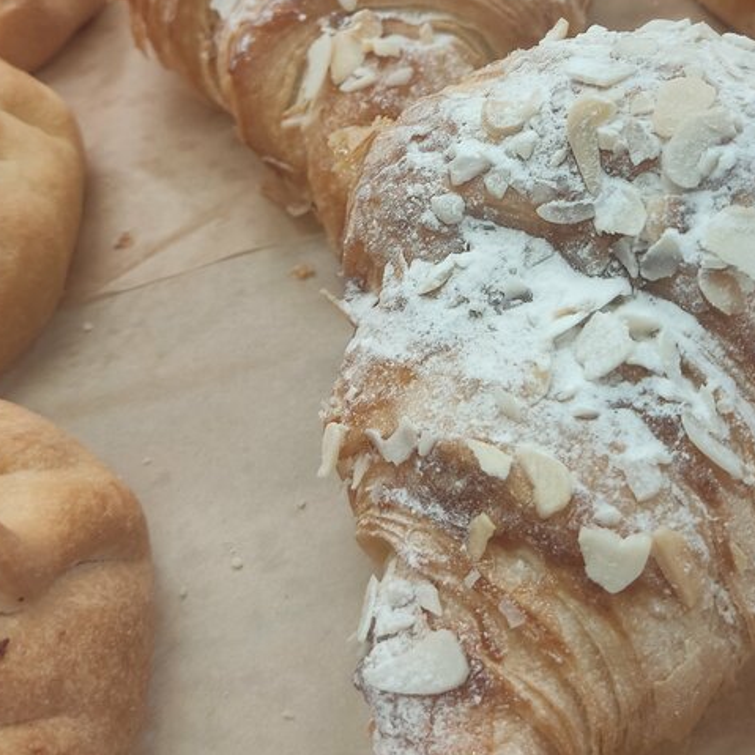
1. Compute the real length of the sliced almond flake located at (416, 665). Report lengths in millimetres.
Approximately 16 millimetres
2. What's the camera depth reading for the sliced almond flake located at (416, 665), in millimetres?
Approximately 305 millimetres
